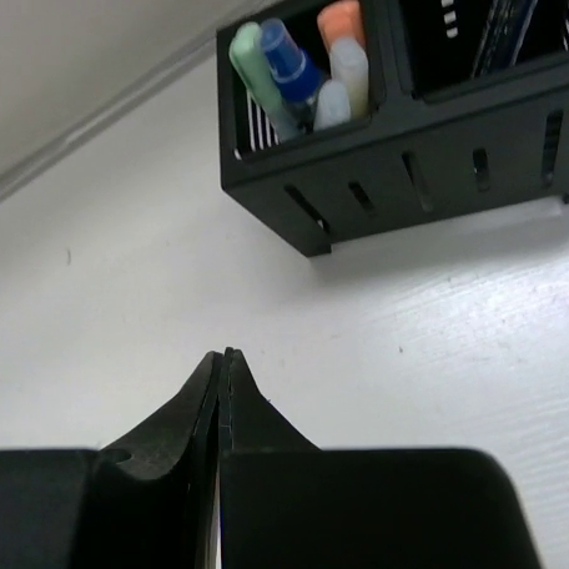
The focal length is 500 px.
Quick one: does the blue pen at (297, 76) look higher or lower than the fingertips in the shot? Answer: In the shot, the blue pen at (297, 76) appears higher than the fingertips.
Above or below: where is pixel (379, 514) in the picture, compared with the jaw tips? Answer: In the picture, pixel (379, 514) is below the jaw tips.
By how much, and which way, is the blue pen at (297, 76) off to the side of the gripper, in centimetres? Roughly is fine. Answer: Something like 3 centimetres right.
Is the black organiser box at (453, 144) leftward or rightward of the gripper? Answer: Right, as far as I can tell.
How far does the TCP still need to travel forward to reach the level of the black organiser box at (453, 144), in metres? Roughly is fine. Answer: Close to 0.12 metres.
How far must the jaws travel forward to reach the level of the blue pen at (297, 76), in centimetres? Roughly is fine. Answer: The blue pen at (297, 76) is 17 centimetres ahead.
